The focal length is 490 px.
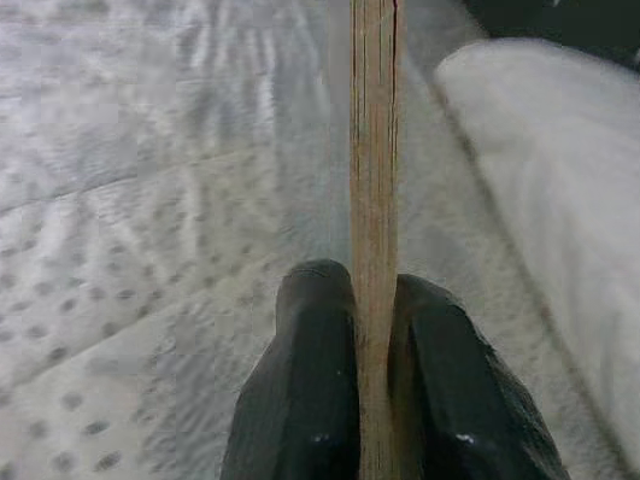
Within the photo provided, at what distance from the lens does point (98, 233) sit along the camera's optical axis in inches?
11.76

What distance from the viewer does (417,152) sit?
1.894 ft

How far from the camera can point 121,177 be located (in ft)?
1.116

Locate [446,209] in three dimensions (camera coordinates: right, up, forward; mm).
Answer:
(133, 32, 512)

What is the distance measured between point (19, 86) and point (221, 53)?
0.221 metres

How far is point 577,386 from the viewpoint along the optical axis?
0.395 metres

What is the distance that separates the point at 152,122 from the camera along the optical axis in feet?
1.307

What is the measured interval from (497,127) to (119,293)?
18.60 inches

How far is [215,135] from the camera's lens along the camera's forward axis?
42.3 centimetres

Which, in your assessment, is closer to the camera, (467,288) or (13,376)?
(13,376)

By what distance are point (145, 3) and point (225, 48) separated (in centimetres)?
9.6

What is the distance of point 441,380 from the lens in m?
0.063

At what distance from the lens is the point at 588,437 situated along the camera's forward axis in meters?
0.356

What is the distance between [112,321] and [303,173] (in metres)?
0.226

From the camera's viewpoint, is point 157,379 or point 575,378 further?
point 575,378

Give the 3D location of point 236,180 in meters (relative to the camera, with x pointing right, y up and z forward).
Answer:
(-0.065, 0.047, 0.391)

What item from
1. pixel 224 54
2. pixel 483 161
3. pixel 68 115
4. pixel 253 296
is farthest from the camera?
pixel 483 161

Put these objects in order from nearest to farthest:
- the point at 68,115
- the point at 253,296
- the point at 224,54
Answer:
the point at 253,296 < the point at 68,115 < the point at 224,54

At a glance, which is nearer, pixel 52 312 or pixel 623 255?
pixel 52 312

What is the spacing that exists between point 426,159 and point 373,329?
0.515 metres

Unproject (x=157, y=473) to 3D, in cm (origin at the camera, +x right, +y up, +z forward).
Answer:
(-7.3, -10.5, 21.9)

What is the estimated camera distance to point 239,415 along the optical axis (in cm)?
6.5

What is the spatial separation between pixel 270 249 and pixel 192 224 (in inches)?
2.21
